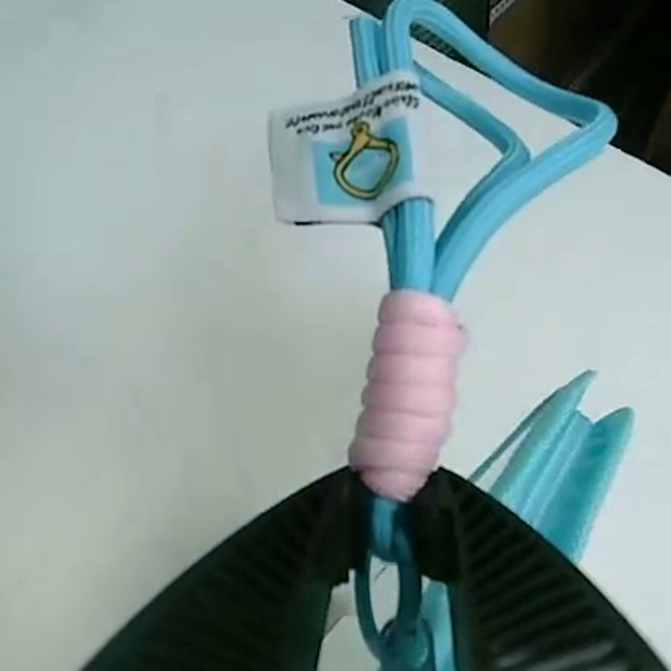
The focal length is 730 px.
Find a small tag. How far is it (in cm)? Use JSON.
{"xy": [346, 159], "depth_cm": 13.7}
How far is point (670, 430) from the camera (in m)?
0.370
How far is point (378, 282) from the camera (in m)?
0.404
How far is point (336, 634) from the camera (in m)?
0.327
